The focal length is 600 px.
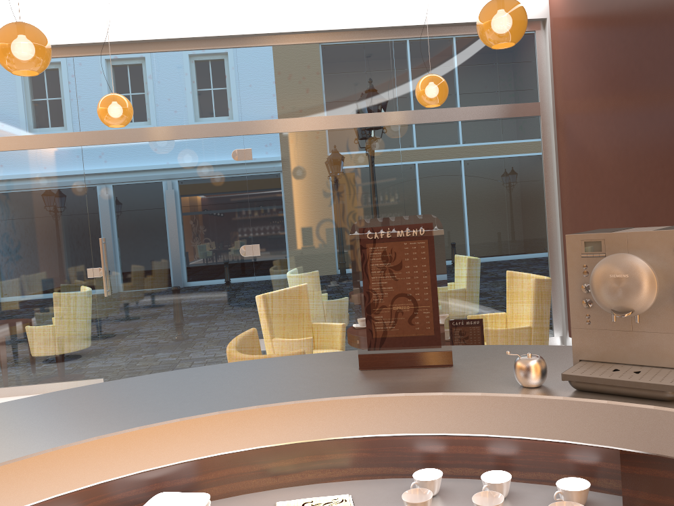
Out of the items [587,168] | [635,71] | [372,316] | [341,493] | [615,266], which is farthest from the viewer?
[587,168]

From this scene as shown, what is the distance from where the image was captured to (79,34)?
5.97 m

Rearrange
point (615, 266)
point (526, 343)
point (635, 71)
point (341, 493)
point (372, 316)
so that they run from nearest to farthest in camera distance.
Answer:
point (615, 266)
point (341, 493)
point (372, 316)
point (526, 343)
point (635, 71)

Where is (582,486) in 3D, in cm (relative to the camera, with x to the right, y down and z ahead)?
(57, 54, 140)

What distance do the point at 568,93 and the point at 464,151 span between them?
1155mm

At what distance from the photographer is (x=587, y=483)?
54.8 inches

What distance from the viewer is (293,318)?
16.8 feet

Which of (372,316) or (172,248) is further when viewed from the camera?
(172,248)

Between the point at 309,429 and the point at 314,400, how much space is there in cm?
7

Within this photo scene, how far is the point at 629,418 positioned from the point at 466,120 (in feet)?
18.1

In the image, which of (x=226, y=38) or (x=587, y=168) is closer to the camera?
(x=587, y=168)

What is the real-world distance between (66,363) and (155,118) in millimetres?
2690

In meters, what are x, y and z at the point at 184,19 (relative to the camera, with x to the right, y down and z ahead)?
(-1.53, -2.35, 6.04)

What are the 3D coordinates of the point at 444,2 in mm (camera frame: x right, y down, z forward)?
(1118, -2605, 6234)

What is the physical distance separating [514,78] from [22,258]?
17.9 feet

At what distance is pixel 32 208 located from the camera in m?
6.09

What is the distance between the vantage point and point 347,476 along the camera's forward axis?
1.60m

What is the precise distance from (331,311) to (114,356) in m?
2.30

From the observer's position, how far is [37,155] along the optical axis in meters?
6.07

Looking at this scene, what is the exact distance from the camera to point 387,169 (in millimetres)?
6351

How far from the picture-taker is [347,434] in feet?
4.64

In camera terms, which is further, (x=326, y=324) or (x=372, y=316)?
(x=326, y=324)

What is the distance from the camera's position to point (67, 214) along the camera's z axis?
6.12 meters
